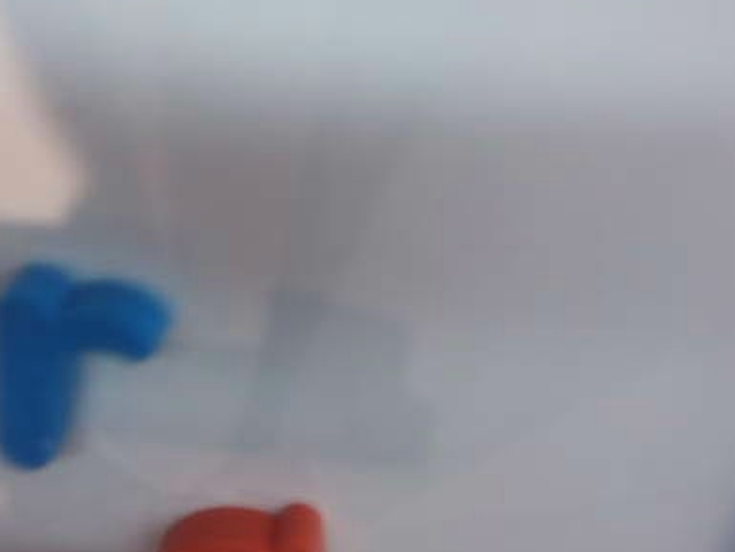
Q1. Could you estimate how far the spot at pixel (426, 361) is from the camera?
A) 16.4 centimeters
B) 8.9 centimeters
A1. B)

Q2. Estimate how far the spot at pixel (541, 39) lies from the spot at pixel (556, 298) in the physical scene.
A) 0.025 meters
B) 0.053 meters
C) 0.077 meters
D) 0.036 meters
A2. A)

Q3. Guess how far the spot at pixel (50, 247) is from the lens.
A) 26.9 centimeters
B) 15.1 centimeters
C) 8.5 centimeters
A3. C)

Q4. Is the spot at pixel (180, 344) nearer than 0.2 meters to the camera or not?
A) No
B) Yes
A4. B)

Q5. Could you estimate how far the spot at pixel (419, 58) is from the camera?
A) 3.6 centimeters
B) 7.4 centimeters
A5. B)

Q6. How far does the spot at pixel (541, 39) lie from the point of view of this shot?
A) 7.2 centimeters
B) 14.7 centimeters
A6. A)

